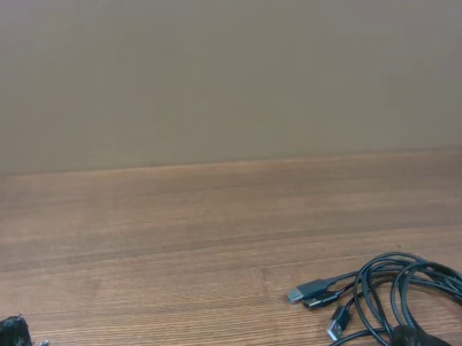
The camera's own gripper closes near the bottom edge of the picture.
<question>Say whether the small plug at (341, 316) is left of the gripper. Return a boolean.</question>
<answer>False</answer>
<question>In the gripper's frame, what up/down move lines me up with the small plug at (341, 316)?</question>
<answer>15.1 cm down</answer>
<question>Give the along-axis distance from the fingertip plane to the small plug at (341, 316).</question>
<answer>~17.4 cm</answer>
